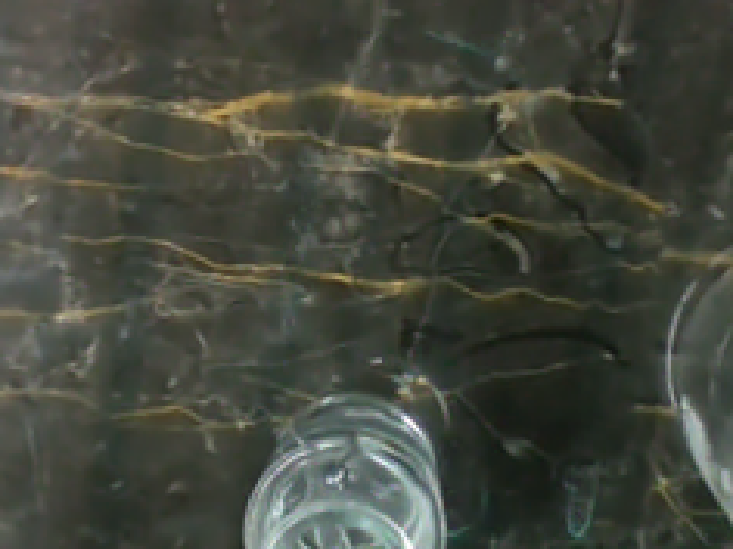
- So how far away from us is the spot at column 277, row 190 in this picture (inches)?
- In camera coordinates, the spot at column 277, row 190 has a depth of 13.7 inches.
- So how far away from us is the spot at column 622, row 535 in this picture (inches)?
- In camera coordinates, the spot at column 622, row 535 has a depth of 14.2 inches.
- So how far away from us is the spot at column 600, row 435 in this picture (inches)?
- In camera coordinates, the spot at column 600, row 435 has a depth of 14.0 inches.
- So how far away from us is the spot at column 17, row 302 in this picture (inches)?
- In camera coordinates, the spot at column 17, row 302 has a depth of 14.0 inches.
